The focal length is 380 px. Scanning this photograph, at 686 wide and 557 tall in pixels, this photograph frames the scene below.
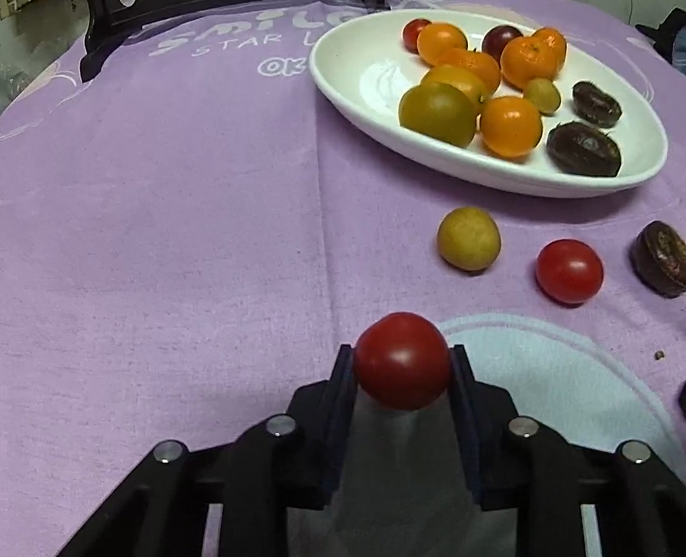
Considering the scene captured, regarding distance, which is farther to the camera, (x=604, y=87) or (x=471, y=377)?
(x=604, y=87)

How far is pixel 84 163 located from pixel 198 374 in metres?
0.185

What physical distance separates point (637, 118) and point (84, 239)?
37.7cm

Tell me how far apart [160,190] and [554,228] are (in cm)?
21.2

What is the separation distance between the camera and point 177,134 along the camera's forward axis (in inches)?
8.59

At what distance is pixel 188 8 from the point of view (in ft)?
1.109

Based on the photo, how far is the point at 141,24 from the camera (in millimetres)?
344

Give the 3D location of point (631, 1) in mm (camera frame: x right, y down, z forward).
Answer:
(907, -917, 714)

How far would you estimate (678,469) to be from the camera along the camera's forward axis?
0.314ft

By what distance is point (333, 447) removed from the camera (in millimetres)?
81

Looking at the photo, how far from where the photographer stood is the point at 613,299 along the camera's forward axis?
0.474 ft

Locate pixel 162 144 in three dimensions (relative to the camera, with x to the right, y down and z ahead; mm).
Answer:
(-118, -82, 213)

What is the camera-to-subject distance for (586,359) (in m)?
0.131

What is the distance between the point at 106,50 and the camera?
336 millimetres

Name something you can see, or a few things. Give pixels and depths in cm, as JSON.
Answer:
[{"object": "white plate", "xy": [351, 71], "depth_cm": 24.0}, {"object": "purple tablecloth", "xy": [152, 213], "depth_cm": 18.1}, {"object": "dark brown fruit", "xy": [664, 257], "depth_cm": 13.4}, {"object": "red tomato", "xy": [402, 370], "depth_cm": 10.2}, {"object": "yellow-green fruit", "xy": [469, 239], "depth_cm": 14.2}]

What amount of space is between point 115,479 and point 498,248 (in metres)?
0.179

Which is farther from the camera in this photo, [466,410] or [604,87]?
[604,87]

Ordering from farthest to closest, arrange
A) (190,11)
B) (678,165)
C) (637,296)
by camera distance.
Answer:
(190,11), (678,165), (637,296)
